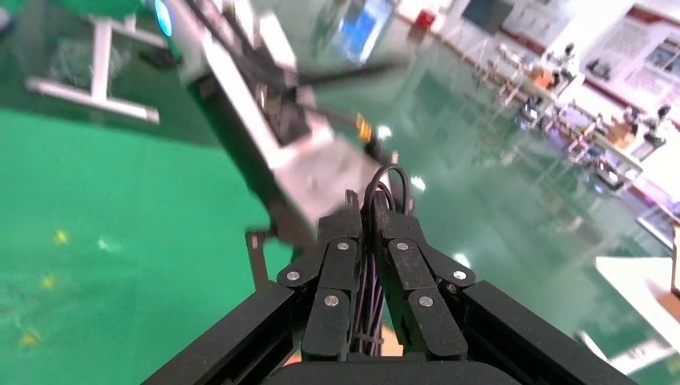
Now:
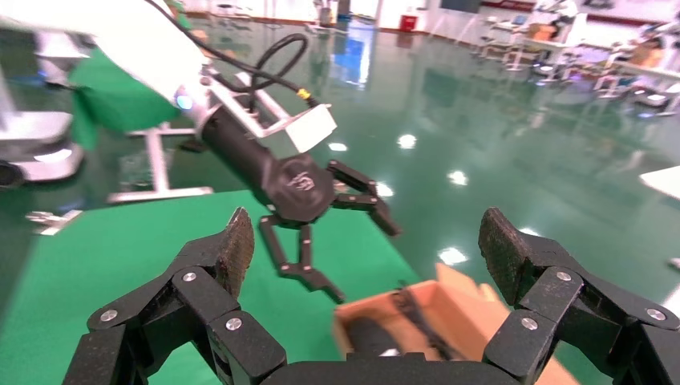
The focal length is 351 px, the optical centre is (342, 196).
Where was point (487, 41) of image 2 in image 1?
[491, 66]
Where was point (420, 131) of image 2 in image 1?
[399, 129]
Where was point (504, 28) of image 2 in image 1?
[511, 61]
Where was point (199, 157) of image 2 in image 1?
[161, 76]
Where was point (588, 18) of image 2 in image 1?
[585, 82]
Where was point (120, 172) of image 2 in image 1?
[55, 56]
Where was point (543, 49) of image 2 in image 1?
[537, 94]
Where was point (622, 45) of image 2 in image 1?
[604, 118]
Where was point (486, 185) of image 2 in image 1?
[443, 207]
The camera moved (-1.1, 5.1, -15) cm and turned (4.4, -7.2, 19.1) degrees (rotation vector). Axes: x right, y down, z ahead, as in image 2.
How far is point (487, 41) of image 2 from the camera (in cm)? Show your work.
In image 1: (491, 66)
Lens distortion: small
With the camera's turn undone = (491, 66) rotated by (-4.4, 7.2, -19.1) degrees = (491, 40)
Shift in x = 491 - 487 = 4 px, too small to triangulate
Estimated depth ≈ 661.2 cm
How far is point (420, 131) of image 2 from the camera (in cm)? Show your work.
In image 1: (399, 129)
Lens distortion: small
With the camera's turn undone = (399, 129) rotated by (-4.4, 7.2, -19.1) degrees = (422, 132)
Shift in x = 422 - 420 = 2 px, too small to triangulate
Estimated depth ≈ 321.7 cm
